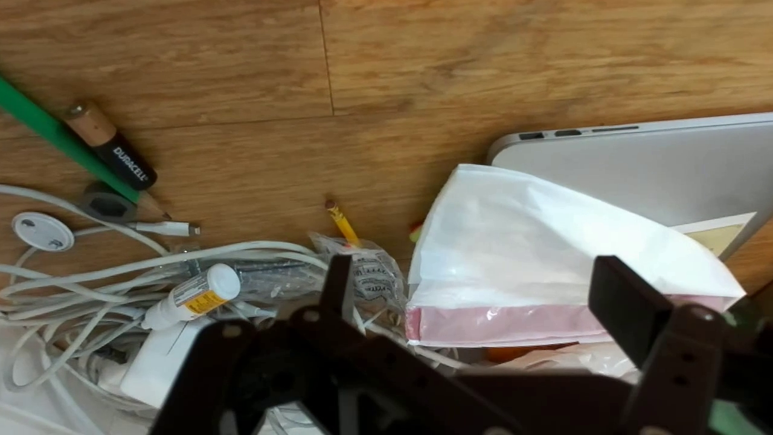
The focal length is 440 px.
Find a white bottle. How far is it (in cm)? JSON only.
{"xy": [210, 289], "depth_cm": 27.1}
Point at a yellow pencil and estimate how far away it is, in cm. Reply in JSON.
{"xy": [331, 206], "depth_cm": 26.5}
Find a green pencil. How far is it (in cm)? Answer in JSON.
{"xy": [46, 125], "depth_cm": 19.7}
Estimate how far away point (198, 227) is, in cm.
27.2
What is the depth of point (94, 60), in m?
0.184
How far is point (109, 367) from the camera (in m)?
0.349
